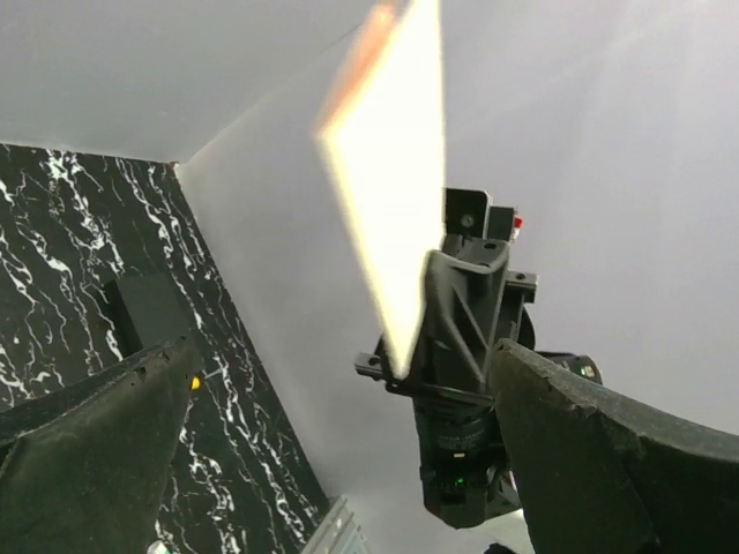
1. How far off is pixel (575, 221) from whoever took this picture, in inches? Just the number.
29.0
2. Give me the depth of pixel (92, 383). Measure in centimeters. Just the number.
9.9
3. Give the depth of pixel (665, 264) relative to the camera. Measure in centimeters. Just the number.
70.7
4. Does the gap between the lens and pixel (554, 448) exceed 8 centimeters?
yes
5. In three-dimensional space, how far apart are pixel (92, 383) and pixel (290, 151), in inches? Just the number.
33.1
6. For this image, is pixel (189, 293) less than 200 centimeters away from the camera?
yes
